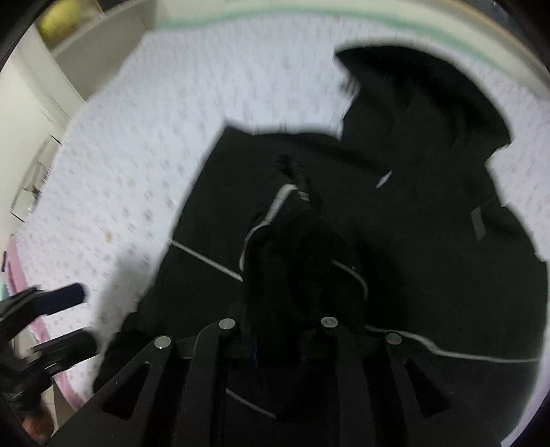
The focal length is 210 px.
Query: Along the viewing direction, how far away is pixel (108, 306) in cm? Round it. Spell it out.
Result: Twenty-one centimetres.
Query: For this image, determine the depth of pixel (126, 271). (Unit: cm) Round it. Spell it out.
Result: Twenty-two centimetres.
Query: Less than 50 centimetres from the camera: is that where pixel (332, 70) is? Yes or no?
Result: Yes.
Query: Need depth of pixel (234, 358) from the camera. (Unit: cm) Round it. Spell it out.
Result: Seven centimetres.
